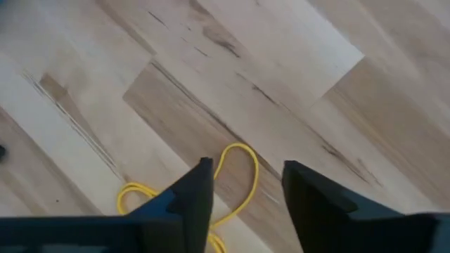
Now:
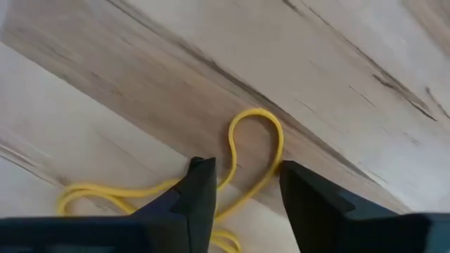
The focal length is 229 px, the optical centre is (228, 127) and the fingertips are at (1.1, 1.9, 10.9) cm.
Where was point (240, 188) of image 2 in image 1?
[228, 205]
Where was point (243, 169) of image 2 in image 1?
[231, 190]
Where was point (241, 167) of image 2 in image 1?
[229, 188]
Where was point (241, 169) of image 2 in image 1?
[230, 190]
